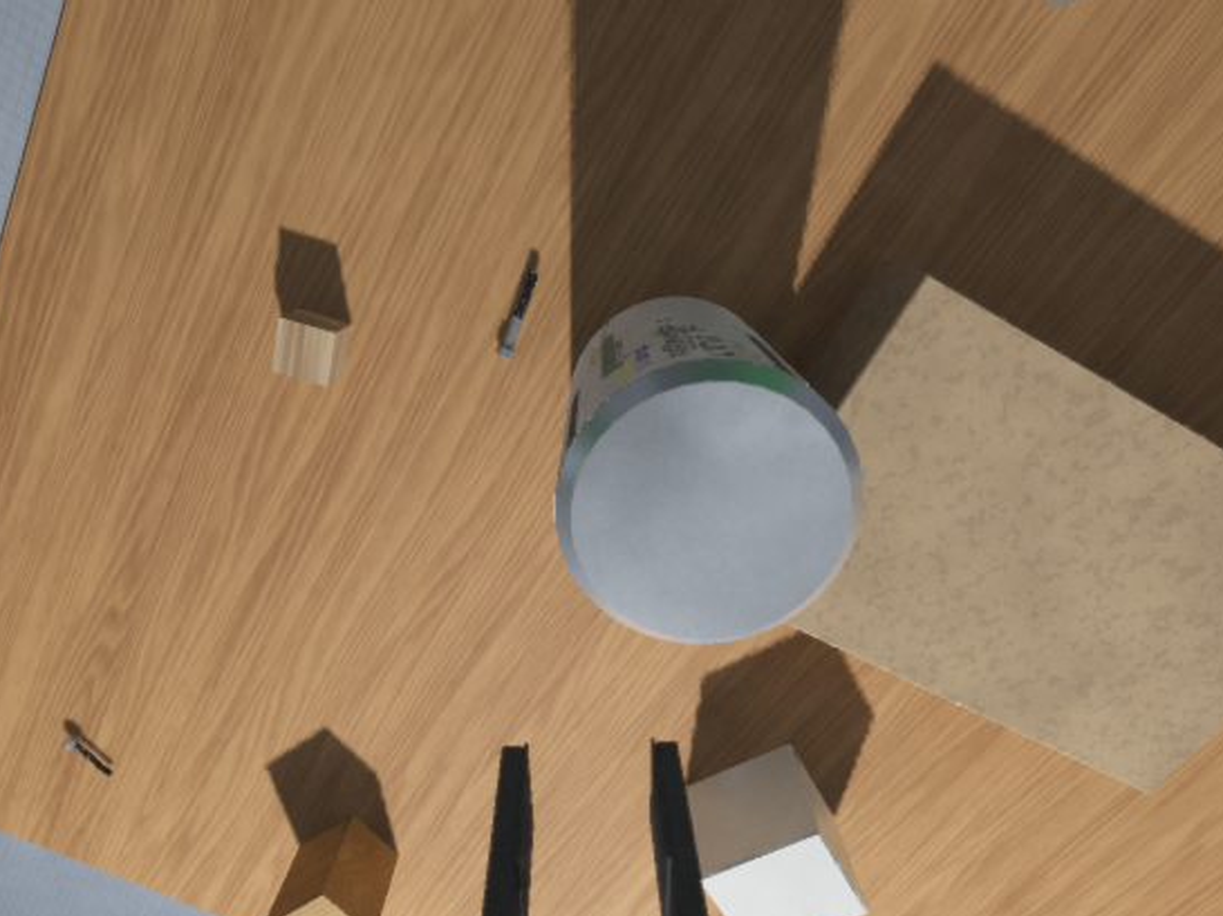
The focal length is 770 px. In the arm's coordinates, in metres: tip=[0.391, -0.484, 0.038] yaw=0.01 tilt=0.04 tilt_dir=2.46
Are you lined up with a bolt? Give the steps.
Bolt: pixel (518, 316)
Going straight down, the gripper lands at: (593, 600)
Error right in the image ≈ -0.026 m
Error up in the image ≈ 0.055 m
Image right, in the arm's axes = (cos(yaw), sin(yaw)) = (cos(0.01), sin(0.01)) = (1.000, 0.010)
Image up, in the arm's axes = (-sin(yaw), cos(yaw)) = (-0.010, 1.000)
Move = error right × image right + error up × image up = -0.026 × (1.000, 0.010) + 0.055 × (-0.010, 1.000) = (-0.027, 0.055) m
New position = tip + move = (0.391, -0.484) + (-0.027, 0.055) = (0.364, -0.429) m
Distance to move = √((-0.027)² + 0.055²) = 0.061 m
Lined up (within 0.02 m)? 0.061 ≥ 0.02, so no
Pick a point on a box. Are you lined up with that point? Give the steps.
Box: pixel (1051, 538)
Going straight down, the gripper lands at: (593, 600)
Error right in the image ≈ 0.153 m
Error up in the image ≈ -0.015 m (measured parallel to the ground, though from here the point appears above the landing spot)
Image right, in the arm's axes = (cos(yaw), sin(yaw)) = (cos(0.01), sin(0.01)) = (1.000, 0.010)
Image up, in the arm's axes = (-sin(yaw), cos(yaw)) = (-0.010, 1.000)
Move = error right × image right + error up × image up = 0.153 × (1.000, 0.010) + (-0.015) × (-0.010, 1.000) = (0.153, -0.013) m
New position = tip + move = (0.391, -0.484) + (0.153, -0.013) = (0.544, -0.497) m
Distance to move = √(0.153² + (-0.013)²) = 0.154 m
Lined up (within 0.02 m)? 0.154 ≥ 0.02, so no
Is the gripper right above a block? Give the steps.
Block: pixel (310, 348)
Going straight down, the gripper lands at: (593, 600)
Error right in the image ≈ -0.095 m
Error up in the image ≈ 0.049 m
Image right, in the arm's axes = (cos(yaw), sin(yaw)) = (cos(0.01), sin(0.01)) = (1.000, 0.010)
Image up, in the arm's axes = (-sin(yaw), cos(yaw)) = (-0.010, 1.000)
Move = error right × image right + error up × image up = -0.095 × (1.000, 0.010) + 0.049 × (-0.010, 1.000) = (-0.095, 0.048) m
New position = tip + move = (0.391, -0.484) + (-0.095, 0.048) = (0.296, -0.436) m
Distance to move = √((-0.095)² + 0.048²) = 0.106 m
Lined up (within 0.02 m)? 0.106 ≥ 0.02, so no
